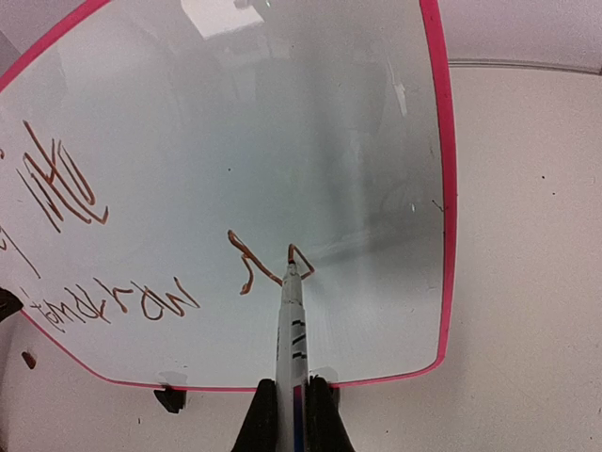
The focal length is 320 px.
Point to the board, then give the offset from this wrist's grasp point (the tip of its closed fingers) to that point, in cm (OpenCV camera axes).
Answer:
(282, 122), offset (-0.6, -8.7, 1.4)

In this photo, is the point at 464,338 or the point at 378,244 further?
the point at 464,338

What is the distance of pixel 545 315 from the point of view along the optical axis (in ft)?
0.71

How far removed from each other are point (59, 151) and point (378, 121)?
13.5 cm

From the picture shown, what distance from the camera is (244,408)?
0.26 meters

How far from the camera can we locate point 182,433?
26.5 cm

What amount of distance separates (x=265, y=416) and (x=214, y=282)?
10.1cm

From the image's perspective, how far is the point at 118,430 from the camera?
283 millimetres

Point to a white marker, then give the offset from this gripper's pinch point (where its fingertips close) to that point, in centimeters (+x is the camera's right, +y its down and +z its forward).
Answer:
(293, 330), offset (-0.2, -1.4, 1.9)

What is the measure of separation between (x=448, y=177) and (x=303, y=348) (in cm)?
8.2

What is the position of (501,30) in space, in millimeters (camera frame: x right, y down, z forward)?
(301, -284, 342)

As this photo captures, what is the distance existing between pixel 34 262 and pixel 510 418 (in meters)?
0.38

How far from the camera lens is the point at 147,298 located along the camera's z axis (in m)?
0.18

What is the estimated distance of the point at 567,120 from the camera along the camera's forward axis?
0.956 feet

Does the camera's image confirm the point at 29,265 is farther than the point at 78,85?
Yes

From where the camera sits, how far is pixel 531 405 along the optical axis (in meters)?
0.19

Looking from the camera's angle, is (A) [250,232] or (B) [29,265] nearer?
(A) [250,232]

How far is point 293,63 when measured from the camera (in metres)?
0.09

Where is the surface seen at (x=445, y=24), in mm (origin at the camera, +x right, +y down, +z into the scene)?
(216, -287, 364)
